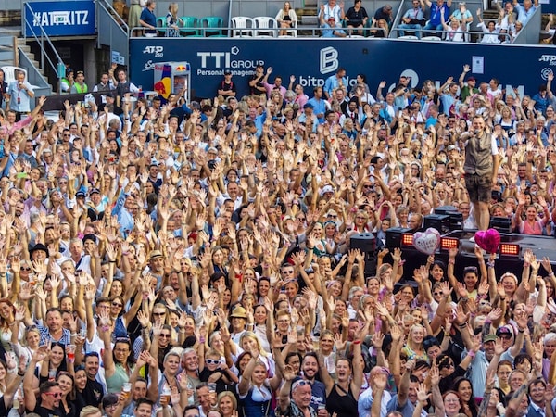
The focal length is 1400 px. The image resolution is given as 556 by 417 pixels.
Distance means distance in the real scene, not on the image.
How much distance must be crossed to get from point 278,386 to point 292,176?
21.5 ft

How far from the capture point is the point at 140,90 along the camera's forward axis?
954 inches

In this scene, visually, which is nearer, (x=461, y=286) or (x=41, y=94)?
(x=461, y=286)

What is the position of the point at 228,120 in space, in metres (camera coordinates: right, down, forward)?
(-0.79, -1.40, 22.22)

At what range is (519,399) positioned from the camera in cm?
1059

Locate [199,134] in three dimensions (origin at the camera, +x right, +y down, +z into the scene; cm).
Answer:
(-111, -105, 1991)

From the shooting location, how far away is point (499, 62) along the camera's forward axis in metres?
25.0

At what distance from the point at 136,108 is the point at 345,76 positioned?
5.80 meters

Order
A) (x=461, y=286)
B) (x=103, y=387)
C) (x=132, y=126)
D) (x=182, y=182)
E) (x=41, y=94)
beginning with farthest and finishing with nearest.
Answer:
1. (x=41, y=94)
2. (x=132, y=126)
3. (x=182, y=182)
4. (x=461, y=286)
5. (x=103, y=387)

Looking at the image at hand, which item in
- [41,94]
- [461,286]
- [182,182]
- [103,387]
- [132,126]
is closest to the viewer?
[103,387]

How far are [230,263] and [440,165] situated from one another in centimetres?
503

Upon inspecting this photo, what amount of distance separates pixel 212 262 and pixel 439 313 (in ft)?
8.27

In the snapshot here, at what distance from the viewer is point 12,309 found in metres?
12.3

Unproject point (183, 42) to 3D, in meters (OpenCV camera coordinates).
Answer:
(-1.76, -3.07, 25.91)

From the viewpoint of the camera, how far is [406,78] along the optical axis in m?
24.5

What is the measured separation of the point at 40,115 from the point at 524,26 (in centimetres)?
971

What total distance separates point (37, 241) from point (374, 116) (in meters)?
8.56

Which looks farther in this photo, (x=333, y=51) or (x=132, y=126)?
(x=333, y=51)

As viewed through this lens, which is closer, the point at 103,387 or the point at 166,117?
the point at 103,387

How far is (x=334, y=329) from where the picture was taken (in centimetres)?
1212

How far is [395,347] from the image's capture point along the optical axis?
37.6ft

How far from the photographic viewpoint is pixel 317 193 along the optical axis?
1714 centimetres

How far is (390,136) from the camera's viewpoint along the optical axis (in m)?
20.1
